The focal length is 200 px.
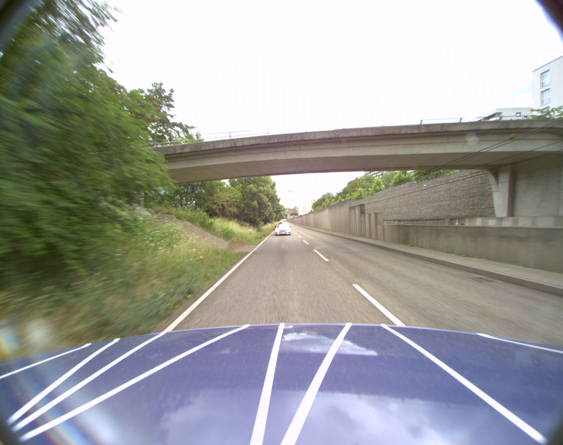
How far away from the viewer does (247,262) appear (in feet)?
28.2

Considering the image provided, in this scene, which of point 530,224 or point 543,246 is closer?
point 543,246

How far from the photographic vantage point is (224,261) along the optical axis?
8.94m

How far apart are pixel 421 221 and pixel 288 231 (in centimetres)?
1487

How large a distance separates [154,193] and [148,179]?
12.2 inches

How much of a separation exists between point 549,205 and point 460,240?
11050 millimetres

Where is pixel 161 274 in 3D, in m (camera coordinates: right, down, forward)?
(-3.28, 1.34, 5.38)

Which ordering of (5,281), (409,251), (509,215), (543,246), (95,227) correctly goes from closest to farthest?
(5,281) < (95,227) < (543,246) < (409,251) < (509,215)

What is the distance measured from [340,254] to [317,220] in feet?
86.7

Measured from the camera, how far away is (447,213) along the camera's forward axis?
1885 cm

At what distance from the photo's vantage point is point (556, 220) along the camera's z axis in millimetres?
10906

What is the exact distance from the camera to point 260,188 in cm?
2605

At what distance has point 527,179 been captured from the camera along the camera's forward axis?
503 inches

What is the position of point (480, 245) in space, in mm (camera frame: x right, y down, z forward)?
(6105, 639, 6106)

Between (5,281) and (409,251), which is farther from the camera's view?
(409,251)

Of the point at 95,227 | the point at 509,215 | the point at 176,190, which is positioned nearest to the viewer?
the point at 95,227

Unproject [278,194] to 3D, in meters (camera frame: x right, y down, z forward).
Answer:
(-0.57, -4.53, 29.42)

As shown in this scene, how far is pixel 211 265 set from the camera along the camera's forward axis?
691 cm

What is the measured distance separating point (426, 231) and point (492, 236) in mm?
2648

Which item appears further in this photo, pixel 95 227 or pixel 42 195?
pixel 95 227

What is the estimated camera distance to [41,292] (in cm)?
339

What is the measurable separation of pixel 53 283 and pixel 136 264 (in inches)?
93.8

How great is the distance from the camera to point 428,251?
27.3 feet
